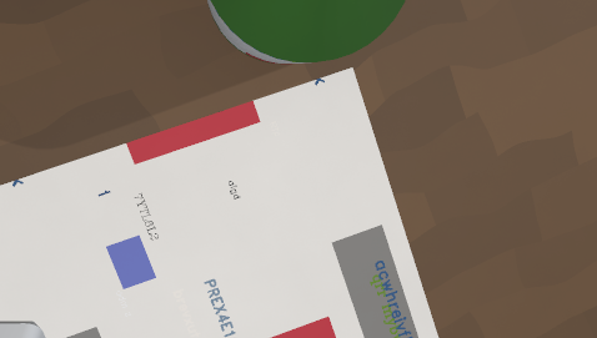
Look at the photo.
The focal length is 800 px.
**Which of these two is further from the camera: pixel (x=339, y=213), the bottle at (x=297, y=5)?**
pixel (x=339, y=213)

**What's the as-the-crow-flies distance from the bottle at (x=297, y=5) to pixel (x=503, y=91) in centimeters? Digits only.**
19.4

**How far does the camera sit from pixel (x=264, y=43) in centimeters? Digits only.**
24.7

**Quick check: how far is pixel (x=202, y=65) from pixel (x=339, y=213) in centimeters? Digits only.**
9.5

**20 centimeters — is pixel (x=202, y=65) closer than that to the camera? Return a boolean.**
False

